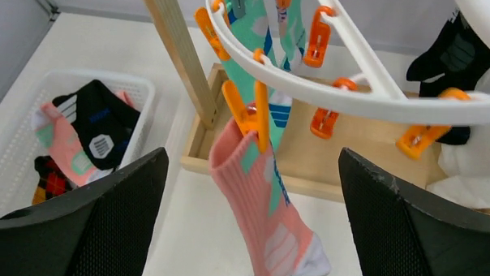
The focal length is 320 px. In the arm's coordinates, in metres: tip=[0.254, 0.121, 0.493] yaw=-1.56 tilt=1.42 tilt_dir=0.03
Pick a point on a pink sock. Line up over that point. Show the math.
Pink sock: at (284, 247)
Going straight down, the gripper lands at: (266, 218)
Gap right in the image ≈ 0.015 m
Gap up in the image ≈ -0.016 m
Image right, in the arm's axes = (cos(yaw), sin(yaw)) = (cos(-1.56), sin(-1.56)) = (0.011, -1.000)
Image up, in the arm's axes = (-sin(yaw), cos(yaw)) = (1.000, 0.011)
Move = gap right · image right + gap up · image up = 0.015 · (0.011, -1.000) + (-0.016) · (1.000, 0.011) = (-0.016, -0.015) m
New position = tip + move = (0.254, 0.121) + (-0.016, -0.015) = (0.238, 0.106) m
Length of the move = √((-0.016)² + (-0.015)²) = 0.022 m
Lined up to begin with (within 0.02 m)? 0.022 ≥ 0.02, so no
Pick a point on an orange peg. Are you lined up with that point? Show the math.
Orange peg: at (321, 31)
Going straight down, the gripper lands at: (266, 218)
Gap right in the image ≈ 0.046 m
Gap up in the image ≈ 0.106 m
Image right, in the arm's axes = (cos(yaw), sin(yaw)) = (cos(-1.56), sin(-1.56)) = (0.011, -1.000)
Image up, in the arm's axes = (-sin(yaw), cos(yaw)) = (1.000, 0.011)
Move = gap right · image right + gap up · image up = 0.046 · (0.011, -1.000) + 0.106 · (1.000, 0.011) = (0.107, -0.045) m
New position = tip + move = (0.254, 0.121) + (0.107, -0.045) = (0.361, 0.076) m
Length of the move = √(0.107² + (-0.045)²) = 0.116 m
Lined up (within 0.02 m)? 0.116 ≥ 0.02, so no
